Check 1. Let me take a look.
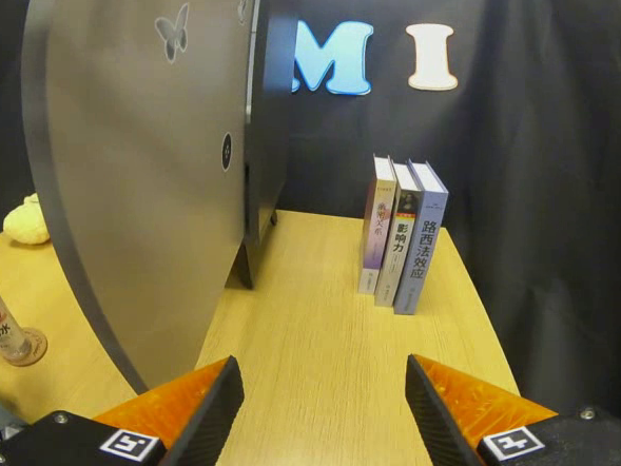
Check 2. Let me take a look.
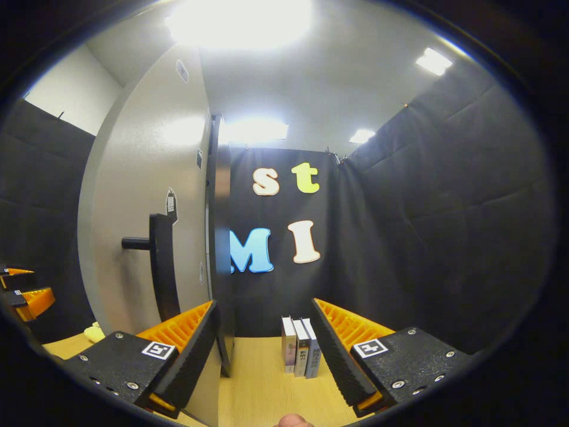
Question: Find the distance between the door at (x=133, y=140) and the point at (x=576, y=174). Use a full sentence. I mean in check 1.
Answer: The point at (x=576, y=174) lies at a distance from the door at (x=133, y=140) of about 90.8 centimeters.

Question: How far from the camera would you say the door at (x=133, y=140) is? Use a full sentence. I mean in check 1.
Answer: Measured from the camera, the door at (x=133, y=140) is 16.1 centimeters away.

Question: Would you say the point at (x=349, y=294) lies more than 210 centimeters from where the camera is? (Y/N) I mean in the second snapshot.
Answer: N

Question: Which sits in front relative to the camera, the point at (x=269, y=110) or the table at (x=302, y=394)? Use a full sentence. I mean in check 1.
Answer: Between the point at (x=269, y=110) and the table at (x=302, y=394), the one closer to the camera is the table at (x=302, y=394).

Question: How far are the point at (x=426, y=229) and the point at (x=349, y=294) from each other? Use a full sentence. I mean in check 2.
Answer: The distance separating the point at (x=426, y=229) and the point at (x=349, y=294) is roughly 56.0 centimeters.

